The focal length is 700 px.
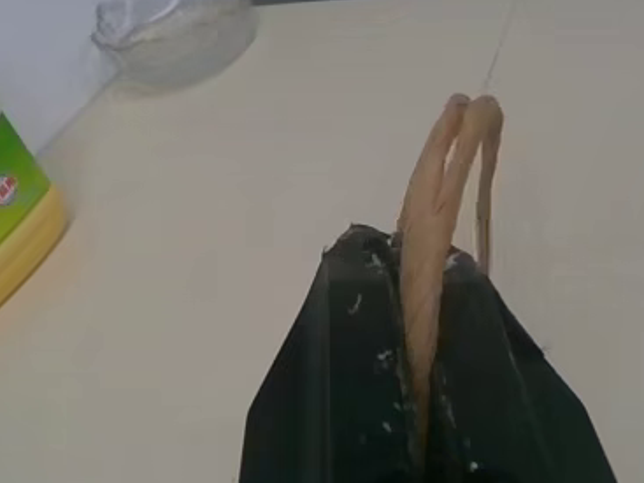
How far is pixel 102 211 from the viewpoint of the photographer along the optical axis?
1.746ft

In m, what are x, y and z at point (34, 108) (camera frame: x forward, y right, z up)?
(0.616, -0.258, 0.120)

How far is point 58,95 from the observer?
63.8 centimetres

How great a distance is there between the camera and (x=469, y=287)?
75mm

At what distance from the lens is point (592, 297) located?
0.349 metres

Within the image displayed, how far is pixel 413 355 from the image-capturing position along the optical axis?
0.070 m

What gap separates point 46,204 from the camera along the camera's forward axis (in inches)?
19.47

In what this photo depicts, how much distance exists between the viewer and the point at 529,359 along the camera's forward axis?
0.225 ft

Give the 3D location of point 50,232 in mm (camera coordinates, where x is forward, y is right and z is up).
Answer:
(504, -197, 7)

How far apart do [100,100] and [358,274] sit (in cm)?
64.4

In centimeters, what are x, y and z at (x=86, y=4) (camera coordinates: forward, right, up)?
(65.1, -22.6, 22.8)

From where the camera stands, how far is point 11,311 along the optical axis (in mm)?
480

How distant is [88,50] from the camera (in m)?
0.661
